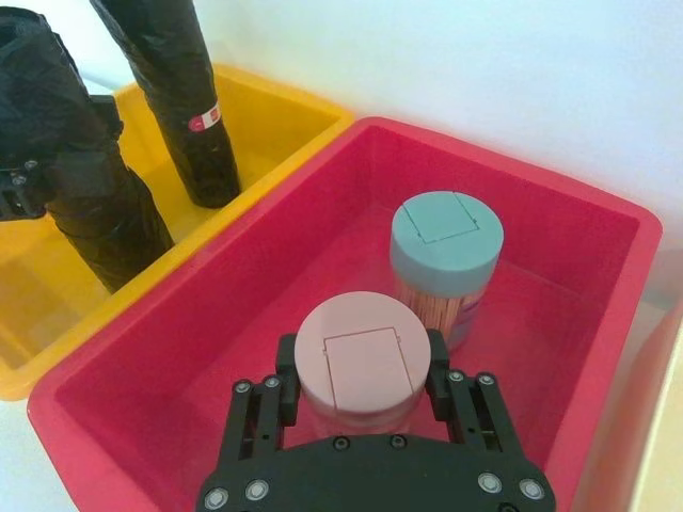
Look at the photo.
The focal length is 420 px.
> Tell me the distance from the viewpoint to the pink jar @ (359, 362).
Around 14.0 centimetres.
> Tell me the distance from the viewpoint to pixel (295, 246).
Around 25.2 centimetres.
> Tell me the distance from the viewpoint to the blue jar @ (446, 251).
Around 17.9 centimetres.
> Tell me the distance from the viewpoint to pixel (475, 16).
Around 21.0 centimetres.
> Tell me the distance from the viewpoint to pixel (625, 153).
Around 20.7 centimetres.
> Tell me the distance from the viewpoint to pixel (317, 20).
Around 26.8 centimetres.
